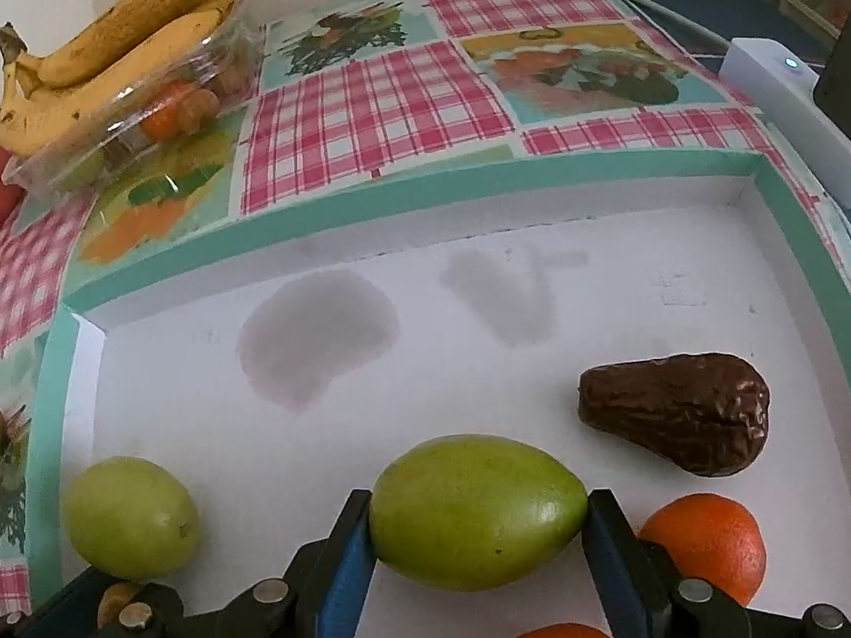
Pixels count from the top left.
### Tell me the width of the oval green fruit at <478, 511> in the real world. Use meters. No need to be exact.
Roughly 0.05 m.

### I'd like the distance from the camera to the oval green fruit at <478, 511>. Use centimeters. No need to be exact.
Roughly 10 cm.

